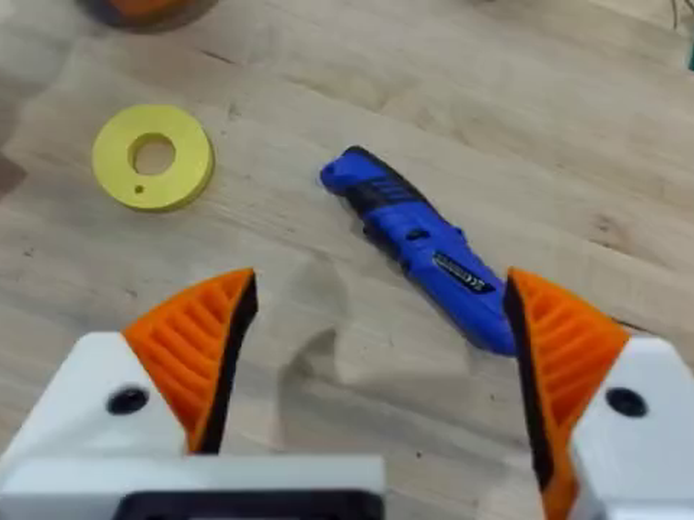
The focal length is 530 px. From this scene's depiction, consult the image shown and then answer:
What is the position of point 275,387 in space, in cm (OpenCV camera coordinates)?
(-5.4, 9.7, 40.3)

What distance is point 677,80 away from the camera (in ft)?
1.551

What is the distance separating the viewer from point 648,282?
434mm

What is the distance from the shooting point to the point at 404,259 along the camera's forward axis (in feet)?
1.292

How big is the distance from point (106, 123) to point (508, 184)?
1.105 feet

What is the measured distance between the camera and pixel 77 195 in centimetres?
42.4

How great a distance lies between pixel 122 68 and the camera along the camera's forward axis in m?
0.447

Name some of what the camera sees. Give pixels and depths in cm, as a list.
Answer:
- utility knife (418, 246): 38.7 cm

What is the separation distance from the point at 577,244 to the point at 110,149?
1.262ft

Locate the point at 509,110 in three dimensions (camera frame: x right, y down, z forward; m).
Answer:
(0.143, -0.132, 0.458)

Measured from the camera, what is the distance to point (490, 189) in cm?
44.3

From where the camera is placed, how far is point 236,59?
17.87 inches

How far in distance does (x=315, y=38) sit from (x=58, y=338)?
0.321m

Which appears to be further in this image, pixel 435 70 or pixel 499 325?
pixel 435 70

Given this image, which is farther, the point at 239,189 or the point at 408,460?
the point at 239,189

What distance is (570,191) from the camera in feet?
1.464

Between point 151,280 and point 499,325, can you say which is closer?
point 499,325

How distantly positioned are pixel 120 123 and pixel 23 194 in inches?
3.68
